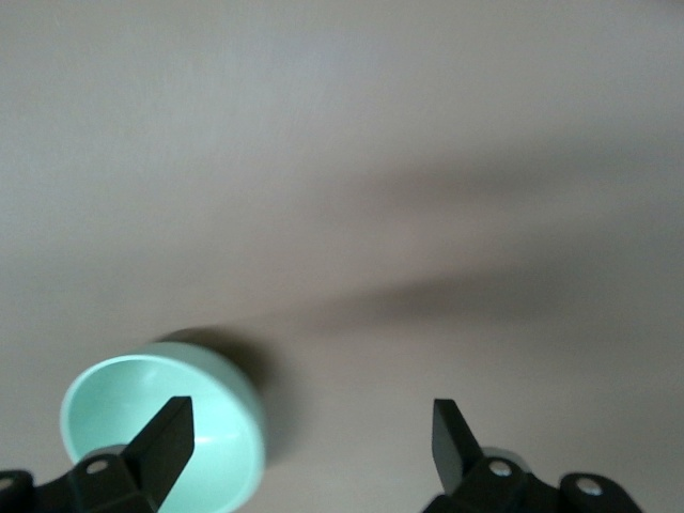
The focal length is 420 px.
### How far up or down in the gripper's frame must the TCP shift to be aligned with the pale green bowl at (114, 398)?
5.1 cm down

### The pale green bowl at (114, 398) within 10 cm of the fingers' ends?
no

